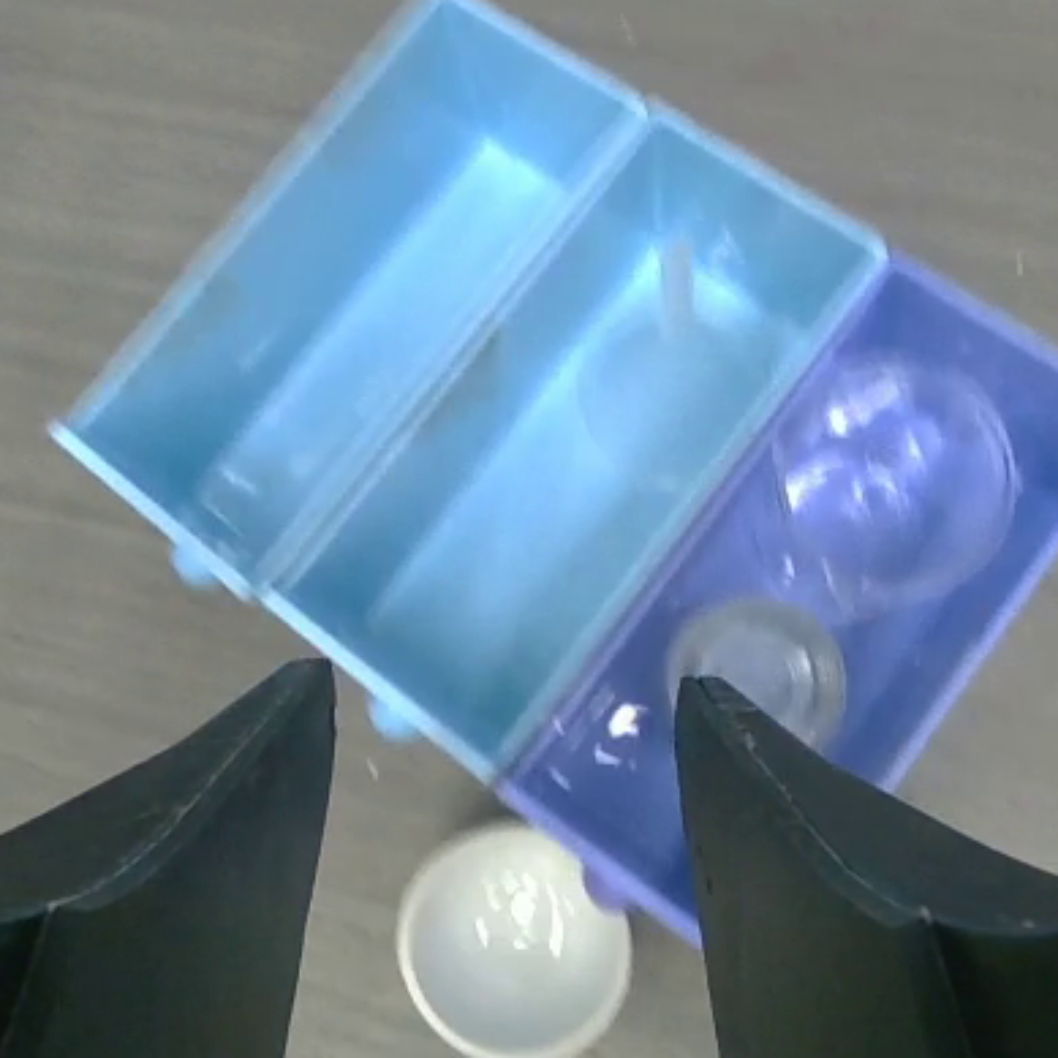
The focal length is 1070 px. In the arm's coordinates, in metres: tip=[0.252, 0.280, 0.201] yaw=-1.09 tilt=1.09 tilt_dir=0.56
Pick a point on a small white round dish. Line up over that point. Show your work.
Small white round dish: at (512, 961)
Spot straight below the gripper: (588, 756)
Offset right in the image ≈ -0.024 m
Offset up in the image ≈ -0.057 m
Image right, in the arm's axes = (cos(yaw), sin(yaw)) = (cos(-1.09), sin(-1.09)) = (0.462, -0.887)
Image up, in the arm's axes = (-sin(yaw), cos(yaw)) = (0.887, 0.462)
Move = offset right × image right + offset up × image up = -0.024 × (0.462, -0.887) + (-0.057) × (0.887, 0.462) = (-0.062, -0.005) m
Goal = tip + move = (0.252, 0.280) + (-0.062, -0.005) = (0.190, 0.275) m
Length of the move = √((-0.062)² + (-0.005)²) = 0.062 m
Lined up already (within 0.02 m)? 0.062 ≥ 0.02, so no
